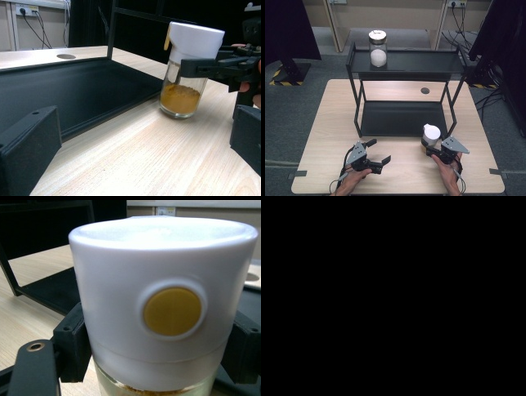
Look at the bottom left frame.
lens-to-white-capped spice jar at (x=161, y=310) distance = 47mm.
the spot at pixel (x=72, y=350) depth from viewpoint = 71mm.
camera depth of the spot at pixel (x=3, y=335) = 245mm.
